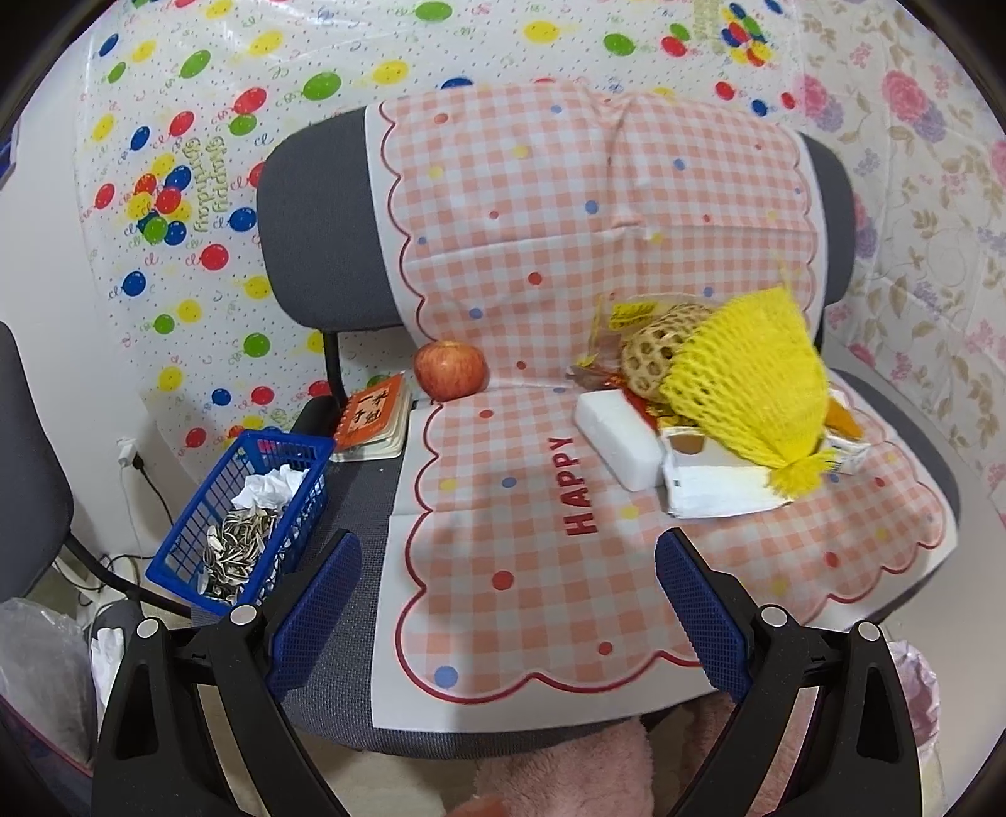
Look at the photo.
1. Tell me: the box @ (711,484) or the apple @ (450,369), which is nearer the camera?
box
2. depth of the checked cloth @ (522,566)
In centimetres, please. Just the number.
25.8
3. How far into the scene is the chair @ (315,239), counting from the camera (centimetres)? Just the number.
36.2
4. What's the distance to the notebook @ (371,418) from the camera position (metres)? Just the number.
0.375
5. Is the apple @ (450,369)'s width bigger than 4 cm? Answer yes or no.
Yes.
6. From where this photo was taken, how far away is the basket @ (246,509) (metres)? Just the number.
0.268
